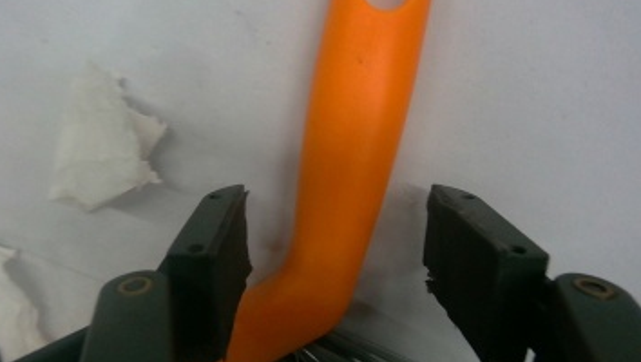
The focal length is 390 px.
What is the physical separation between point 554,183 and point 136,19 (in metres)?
0.124

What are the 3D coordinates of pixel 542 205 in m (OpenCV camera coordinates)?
(0.062, 0.007, 0.113)

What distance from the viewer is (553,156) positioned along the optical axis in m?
0.112

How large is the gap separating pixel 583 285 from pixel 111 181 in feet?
0.347

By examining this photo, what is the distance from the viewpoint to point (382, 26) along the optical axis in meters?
0.091

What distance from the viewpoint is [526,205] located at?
0.371 ft

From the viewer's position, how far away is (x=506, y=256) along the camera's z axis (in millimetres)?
67

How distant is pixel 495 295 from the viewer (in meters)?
0.069

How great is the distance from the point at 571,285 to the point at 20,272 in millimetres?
135

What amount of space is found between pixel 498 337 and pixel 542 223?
0.055 m

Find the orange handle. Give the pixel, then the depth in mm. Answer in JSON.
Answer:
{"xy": [353, 140], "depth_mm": 93}

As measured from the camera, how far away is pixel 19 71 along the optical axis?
0.104 m

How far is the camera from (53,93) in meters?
0.105

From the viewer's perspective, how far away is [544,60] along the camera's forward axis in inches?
4.34

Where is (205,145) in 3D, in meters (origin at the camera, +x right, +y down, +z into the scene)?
(-0.032, -0.010, 0.108)
